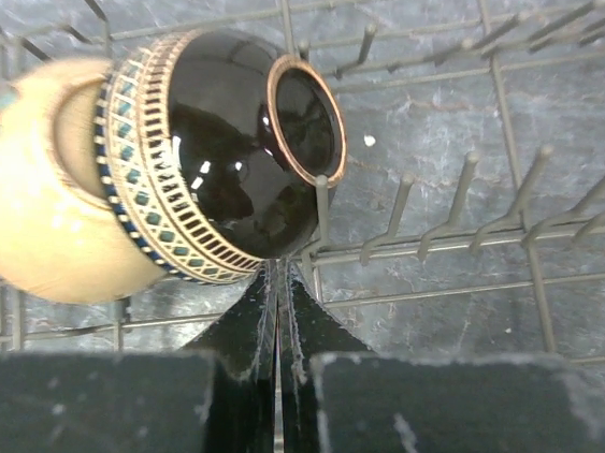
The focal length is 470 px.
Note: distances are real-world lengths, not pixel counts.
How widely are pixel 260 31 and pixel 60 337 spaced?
0.236 meters

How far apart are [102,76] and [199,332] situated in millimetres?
160

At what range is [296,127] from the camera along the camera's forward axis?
0.547 feet

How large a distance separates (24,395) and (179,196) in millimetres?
129

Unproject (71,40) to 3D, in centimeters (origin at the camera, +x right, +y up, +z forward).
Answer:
(-16.4, 13.2, 31.9)

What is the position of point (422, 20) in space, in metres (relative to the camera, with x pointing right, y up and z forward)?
(0.079, 0.135, 0.303)

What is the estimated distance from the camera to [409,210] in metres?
0.280

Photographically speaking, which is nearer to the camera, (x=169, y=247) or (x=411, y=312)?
(x=169, y=247)

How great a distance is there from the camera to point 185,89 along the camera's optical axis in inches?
6.20

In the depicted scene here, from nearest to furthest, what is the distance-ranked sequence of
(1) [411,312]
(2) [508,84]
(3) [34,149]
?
(3) [34,149]
(1) [411,312]
(2) [508,84]

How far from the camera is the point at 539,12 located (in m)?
0.299

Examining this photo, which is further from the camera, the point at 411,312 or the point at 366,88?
the point at 366,88

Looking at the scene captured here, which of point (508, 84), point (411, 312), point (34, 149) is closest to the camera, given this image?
point (34, 149)

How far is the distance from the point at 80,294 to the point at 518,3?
1.020ft

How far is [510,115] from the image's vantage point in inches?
11.34

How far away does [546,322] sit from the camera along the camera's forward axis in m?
0.265

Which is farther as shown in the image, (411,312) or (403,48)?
(403,48)

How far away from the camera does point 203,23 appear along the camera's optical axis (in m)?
0.314

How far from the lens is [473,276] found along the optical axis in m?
0.272

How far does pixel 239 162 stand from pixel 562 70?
0.238 m

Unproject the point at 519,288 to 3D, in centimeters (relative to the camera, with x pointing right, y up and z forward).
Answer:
(12.3, -3.5, 27.0)

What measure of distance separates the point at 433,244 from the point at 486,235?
0.029 m

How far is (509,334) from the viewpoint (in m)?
0.267
